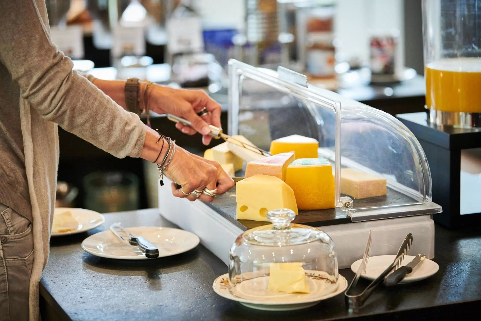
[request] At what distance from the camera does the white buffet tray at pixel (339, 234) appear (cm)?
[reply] I'd say 161.8 centimetres.
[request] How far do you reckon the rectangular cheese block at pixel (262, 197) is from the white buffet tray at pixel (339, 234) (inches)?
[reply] 5.4 inches or so.
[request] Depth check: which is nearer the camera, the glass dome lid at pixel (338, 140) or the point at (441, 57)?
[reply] The glass dome lid at pixel (338, 140) is in front.
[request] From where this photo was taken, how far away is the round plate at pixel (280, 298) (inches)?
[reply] Around 57.4 inches.
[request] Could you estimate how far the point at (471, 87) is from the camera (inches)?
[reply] About 72.4 inches.
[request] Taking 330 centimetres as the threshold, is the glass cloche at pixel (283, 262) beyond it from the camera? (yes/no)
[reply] no
